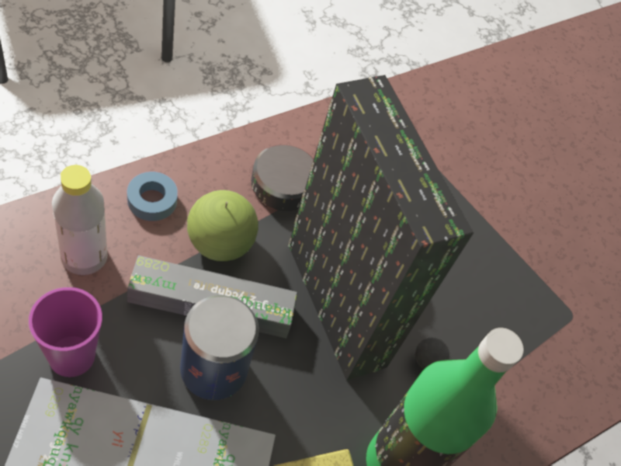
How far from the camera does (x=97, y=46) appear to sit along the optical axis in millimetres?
1941

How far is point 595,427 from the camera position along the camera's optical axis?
0.941 m

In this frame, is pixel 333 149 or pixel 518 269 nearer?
pixel 333 149

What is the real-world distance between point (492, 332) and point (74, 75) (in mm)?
1492

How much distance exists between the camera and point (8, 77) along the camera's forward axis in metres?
1.844

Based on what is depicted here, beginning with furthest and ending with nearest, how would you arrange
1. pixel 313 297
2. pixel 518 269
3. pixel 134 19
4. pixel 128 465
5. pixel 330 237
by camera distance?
pixel 134 19 → pixel 518 269 → pixel 313 297 → pixel 330 237 → pixel 128 465

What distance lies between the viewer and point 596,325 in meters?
1.018

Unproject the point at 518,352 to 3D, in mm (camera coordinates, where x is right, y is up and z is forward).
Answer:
(161, -92, 627)

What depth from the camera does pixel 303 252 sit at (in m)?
0.954

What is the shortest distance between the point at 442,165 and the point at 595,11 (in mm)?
472

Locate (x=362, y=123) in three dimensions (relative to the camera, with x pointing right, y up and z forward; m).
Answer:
(0.048, 0.099, 0.736)

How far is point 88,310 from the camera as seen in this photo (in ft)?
2.739

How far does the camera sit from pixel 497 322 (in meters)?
0.994

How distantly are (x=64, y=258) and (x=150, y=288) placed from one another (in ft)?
0.346

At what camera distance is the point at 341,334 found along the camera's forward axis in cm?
89.8

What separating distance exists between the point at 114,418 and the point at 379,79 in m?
0.430

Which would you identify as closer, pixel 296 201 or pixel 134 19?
pixel 296 201
